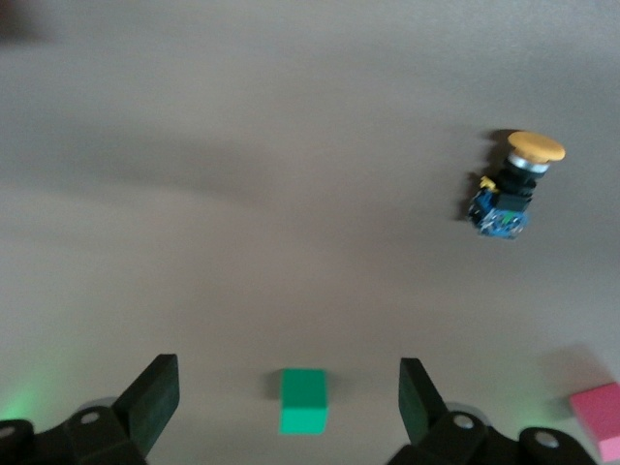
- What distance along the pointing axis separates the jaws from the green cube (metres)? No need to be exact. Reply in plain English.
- The green cube lies ahead of the gripper tips, along the gripper axis, by 0.24 meters.
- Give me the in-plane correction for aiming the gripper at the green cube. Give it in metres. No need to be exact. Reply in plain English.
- To point right at the green cube, I need to shift 0.00 meters to the right and 0.13 meters down.
